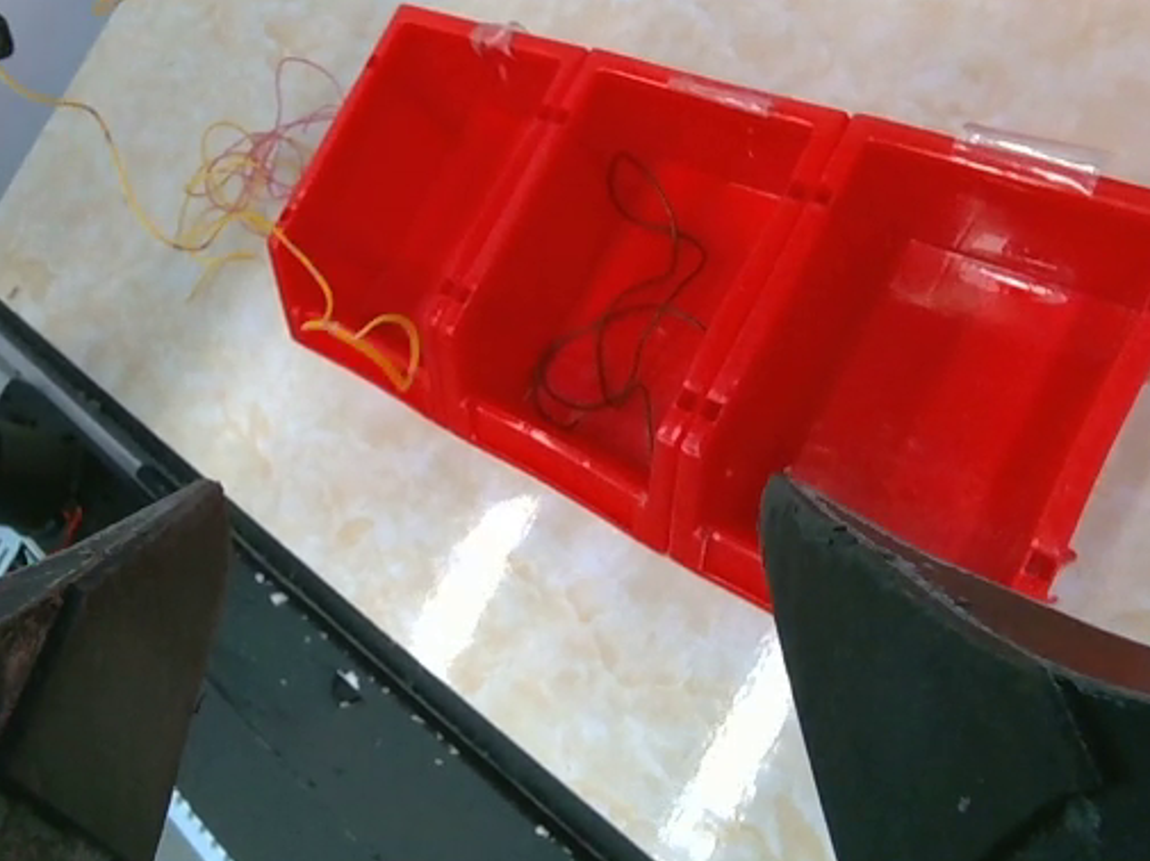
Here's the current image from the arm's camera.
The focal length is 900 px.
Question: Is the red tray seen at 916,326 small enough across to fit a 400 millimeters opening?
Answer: Yep.

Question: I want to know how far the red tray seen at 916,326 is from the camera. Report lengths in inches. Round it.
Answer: 15 inches.

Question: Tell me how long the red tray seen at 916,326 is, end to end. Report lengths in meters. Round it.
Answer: 0.36 meters.

